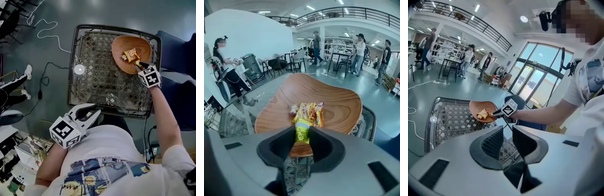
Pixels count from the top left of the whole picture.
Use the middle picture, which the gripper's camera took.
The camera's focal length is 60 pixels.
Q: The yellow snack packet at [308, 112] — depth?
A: 16 cm
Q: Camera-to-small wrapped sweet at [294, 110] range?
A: 19 cm
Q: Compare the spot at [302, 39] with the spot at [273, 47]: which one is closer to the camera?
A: the spot at [273, 47]
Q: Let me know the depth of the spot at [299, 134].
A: 10 cm
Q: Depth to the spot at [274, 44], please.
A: 221 cm
